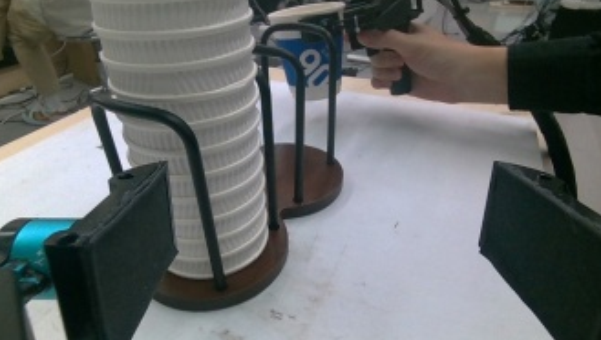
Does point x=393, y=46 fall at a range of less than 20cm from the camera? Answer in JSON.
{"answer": false}
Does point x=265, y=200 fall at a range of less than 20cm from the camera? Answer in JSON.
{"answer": false}
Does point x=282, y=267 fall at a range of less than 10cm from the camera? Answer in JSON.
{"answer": false}
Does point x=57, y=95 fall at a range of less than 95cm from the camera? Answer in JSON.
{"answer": false}
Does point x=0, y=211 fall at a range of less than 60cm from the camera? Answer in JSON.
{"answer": true}
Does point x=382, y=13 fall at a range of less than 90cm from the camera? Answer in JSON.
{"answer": true}
